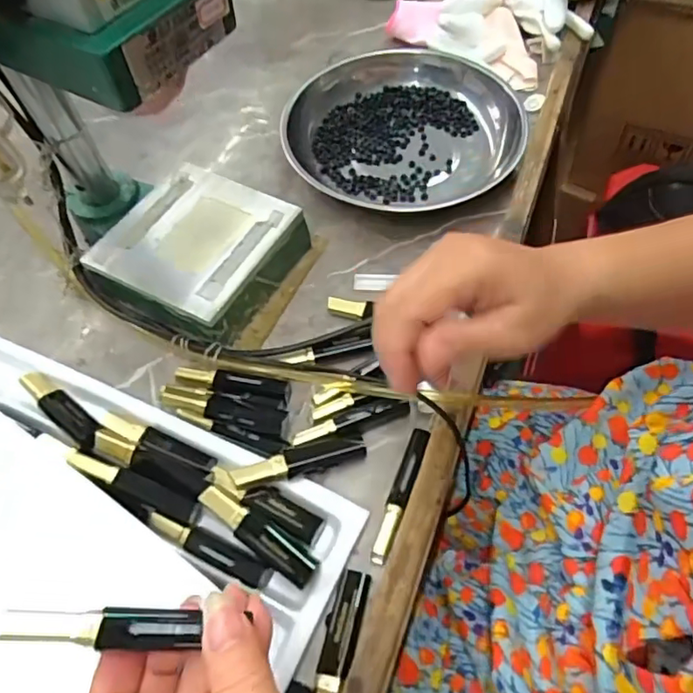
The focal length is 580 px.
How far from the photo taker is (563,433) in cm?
43.3

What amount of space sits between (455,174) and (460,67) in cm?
10.5

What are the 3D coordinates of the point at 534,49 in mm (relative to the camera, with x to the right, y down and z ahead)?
(214, -339, 614)

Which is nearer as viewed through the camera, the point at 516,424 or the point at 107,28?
the point at 107,28

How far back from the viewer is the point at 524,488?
1.413ft

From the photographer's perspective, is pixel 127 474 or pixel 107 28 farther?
pixel 127 474

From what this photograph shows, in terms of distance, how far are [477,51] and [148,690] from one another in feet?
2.022

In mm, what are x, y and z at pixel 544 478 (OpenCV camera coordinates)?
(143, 93, 418)

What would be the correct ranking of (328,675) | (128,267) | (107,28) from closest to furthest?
1. (107,28)
2. (328,675)
3. (128,267)

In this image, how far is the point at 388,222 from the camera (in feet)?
1.686

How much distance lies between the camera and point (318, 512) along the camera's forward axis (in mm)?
389

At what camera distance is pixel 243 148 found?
57.9 cm

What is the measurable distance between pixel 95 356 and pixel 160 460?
11.8 centimetres

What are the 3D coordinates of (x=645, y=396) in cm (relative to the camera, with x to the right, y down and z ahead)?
(22.9, 3.7, 42.8)

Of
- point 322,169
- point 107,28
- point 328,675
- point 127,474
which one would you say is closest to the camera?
point 107,28

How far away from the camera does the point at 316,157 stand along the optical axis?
55.9 centimetres

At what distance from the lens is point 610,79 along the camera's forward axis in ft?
2.441

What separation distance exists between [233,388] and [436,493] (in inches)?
6.26

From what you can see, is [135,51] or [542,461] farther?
[542,461]

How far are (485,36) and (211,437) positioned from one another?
0.510m

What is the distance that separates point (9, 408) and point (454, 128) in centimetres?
45.0

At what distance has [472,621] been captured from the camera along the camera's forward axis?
407mm

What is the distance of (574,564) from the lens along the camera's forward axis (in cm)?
36.3
